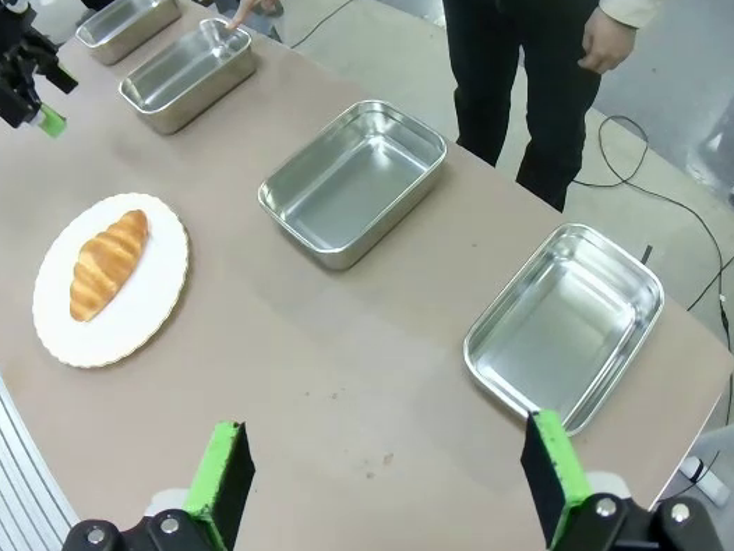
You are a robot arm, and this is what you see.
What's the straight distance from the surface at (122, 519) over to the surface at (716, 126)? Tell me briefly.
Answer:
~2.268 m
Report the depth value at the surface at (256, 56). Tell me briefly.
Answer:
Maybe 0.702 m.
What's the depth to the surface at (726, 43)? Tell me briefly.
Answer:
Estimated at 1.883 m.
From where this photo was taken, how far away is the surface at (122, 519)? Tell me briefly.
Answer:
Its depth is about 0.428 m.
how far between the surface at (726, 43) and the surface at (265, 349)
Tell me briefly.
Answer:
Estimated: 2.681 m.
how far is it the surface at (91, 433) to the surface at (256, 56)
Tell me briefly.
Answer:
About 0.569 m.
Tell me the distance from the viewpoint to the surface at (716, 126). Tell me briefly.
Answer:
I'd say 1.660 m.
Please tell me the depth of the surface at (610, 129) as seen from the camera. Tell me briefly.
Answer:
Roughly 1.699 m.
